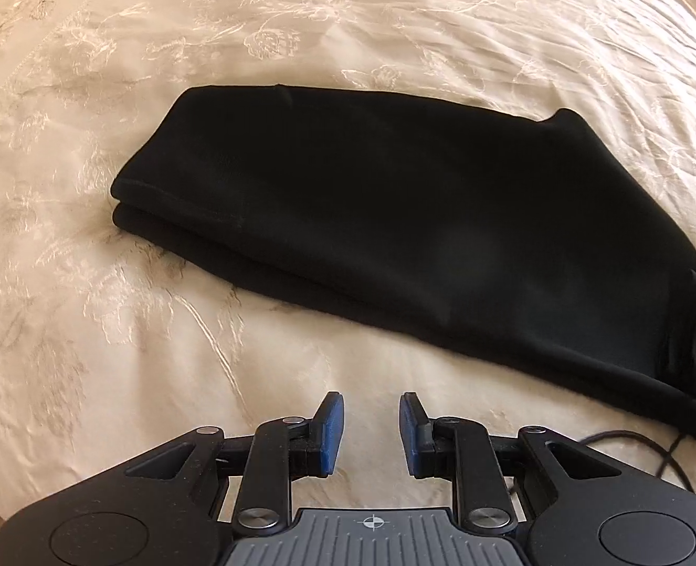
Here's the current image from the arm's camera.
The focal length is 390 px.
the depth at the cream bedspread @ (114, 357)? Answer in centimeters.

about 19.8 centimeters

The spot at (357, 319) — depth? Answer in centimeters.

about 21.0 centimeters

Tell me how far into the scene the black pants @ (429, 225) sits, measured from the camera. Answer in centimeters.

about 23.0 centimeters

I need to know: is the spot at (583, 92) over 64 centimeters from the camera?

no

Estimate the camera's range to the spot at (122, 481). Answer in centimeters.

about 6.3 centimeters

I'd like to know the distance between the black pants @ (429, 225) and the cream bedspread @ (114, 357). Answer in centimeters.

about 20.6 centimeters

